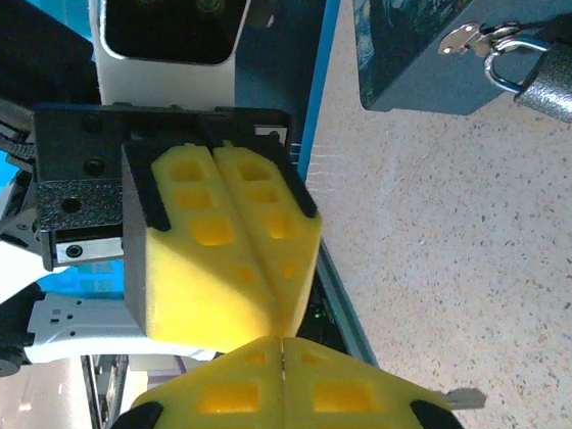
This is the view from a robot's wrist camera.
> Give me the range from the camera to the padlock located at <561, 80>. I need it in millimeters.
The camera sees the padlock located at <561, 80> at a depth of 179 mm.
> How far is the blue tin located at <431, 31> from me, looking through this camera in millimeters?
In this image, the depth of the blue tin located at <431, 31> is roughly 186 mm.
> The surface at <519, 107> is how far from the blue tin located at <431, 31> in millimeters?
Measured point to point, the blue tin located at <431, 31> and the surface at <519, 107> are 82 mm apart.
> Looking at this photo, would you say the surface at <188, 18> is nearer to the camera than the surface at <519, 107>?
Yes
